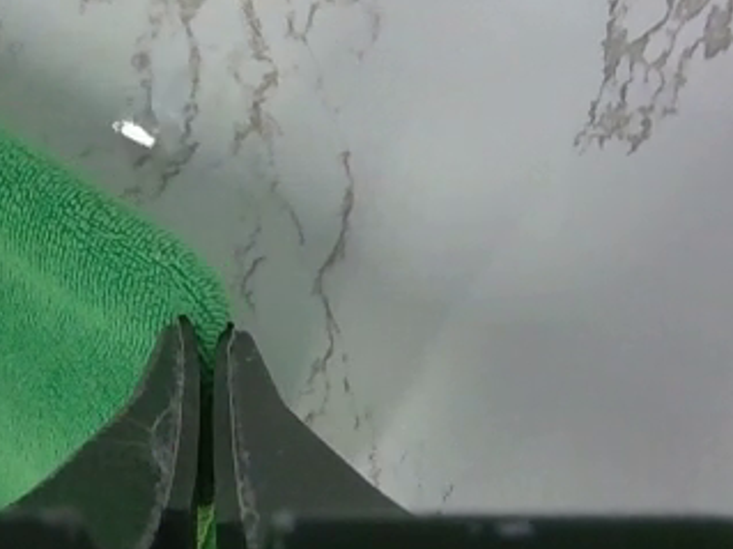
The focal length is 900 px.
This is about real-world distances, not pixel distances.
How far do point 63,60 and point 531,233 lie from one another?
10.7 centimetres

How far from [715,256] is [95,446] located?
0.429 ft

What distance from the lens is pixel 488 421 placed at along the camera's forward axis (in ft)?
0.62

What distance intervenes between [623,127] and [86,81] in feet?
0.37

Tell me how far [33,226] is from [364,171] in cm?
6.8

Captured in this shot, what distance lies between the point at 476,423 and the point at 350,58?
0.08 m

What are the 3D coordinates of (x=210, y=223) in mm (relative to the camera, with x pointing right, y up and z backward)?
(-34, 11, -192)

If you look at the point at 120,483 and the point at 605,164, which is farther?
the point at 605,164

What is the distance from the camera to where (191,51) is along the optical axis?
188mm

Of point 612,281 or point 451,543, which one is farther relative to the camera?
point 612,281

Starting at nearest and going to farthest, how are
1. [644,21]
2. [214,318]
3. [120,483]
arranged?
1. [120,483]
2. [214,318]
3. [644,21]

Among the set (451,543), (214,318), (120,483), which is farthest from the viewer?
(214,318)

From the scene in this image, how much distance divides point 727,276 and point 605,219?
0.02 metres

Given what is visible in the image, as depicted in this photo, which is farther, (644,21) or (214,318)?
(644,21)

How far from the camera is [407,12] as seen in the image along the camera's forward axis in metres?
0.18

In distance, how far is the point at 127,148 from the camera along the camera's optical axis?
19.2 centimetres

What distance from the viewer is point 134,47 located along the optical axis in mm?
189

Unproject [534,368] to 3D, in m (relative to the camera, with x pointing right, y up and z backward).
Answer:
(0.033, -0.019, -0.188)

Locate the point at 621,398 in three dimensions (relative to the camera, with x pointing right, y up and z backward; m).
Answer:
(0.049, -0.024, -0.187)

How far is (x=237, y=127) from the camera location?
0.19 metres

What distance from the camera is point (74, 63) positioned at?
0.626 feet

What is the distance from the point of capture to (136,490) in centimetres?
8.3

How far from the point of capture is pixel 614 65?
18.0cm
